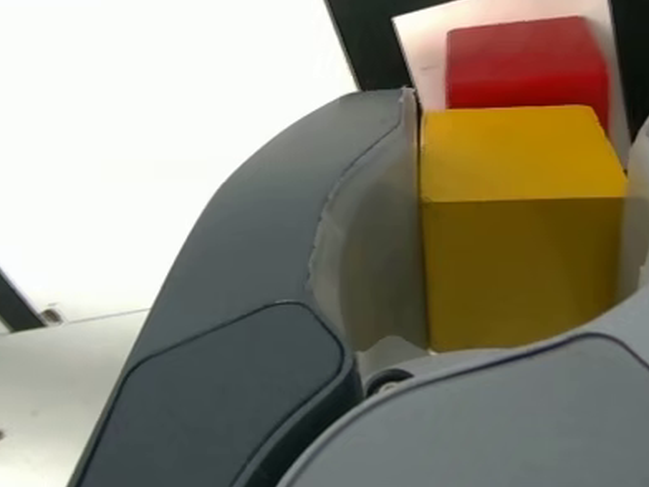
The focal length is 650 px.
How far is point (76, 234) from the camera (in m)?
0.25
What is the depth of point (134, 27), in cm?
20.1
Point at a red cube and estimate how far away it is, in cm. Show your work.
Pixel: (527, 63)
Opposite edges: (446, 73), (608, 73)
Apparent size = 608 − 446 = 162 px
Actual size ≈ 4.0 cm
Depth = focal length × actual size ÷ apparent size = 650 × 4.0 ÷ 162 = 16.0 cm
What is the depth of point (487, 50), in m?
0.17
